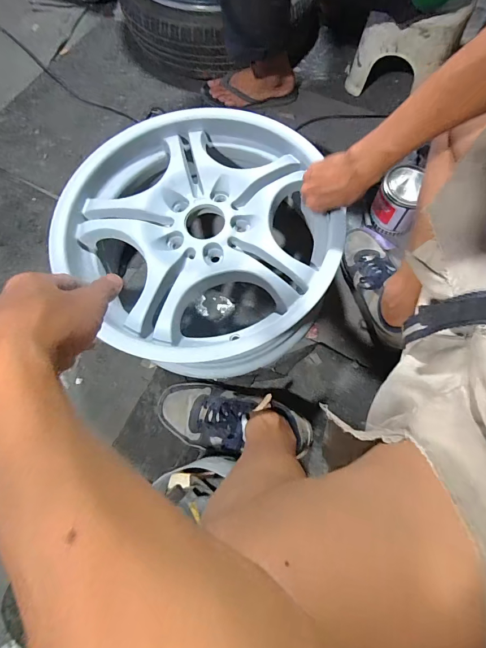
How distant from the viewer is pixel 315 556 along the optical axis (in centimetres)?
20.0

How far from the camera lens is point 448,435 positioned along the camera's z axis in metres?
0.321

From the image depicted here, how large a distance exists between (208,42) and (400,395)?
0.862 meters

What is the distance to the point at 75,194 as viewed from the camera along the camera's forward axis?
0.586m

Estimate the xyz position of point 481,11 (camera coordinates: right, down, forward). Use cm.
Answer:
(70.3, -91.9, 75.6)

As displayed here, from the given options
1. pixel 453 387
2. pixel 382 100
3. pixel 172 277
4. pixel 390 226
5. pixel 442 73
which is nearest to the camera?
pixel 442 73

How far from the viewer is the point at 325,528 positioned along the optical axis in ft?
0.719

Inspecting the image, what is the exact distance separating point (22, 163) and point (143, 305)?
602 mm

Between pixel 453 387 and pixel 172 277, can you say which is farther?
pixel 172 277

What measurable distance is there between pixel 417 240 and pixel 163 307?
1.465ft

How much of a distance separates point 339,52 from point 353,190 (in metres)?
0.738

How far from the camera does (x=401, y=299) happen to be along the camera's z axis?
56.9 centimetres

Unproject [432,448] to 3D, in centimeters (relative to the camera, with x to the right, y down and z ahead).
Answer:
(17.0, 10.4, 31.1)

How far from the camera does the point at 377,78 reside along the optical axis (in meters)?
0.795

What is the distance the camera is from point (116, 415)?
27.67 inches

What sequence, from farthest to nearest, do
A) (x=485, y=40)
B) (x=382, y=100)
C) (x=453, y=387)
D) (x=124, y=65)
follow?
(x=124, y=65), (x=382, y=100), (x=453, y=387), (x=485, y=40)

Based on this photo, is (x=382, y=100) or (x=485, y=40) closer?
(x=485, y=40)

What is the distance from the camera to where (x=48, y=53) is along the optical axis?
3.000 feet

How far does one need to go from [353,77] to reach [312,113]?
0.150 m

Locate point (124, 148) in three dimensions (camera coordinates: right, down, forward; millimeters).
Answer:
(-214, -328, 597)

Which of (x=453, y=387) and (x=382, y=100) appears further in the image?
(x=382, y=100)

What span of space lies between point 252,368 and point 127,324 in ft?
0.816

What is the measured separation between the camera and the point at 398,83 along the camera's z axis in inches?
30.66
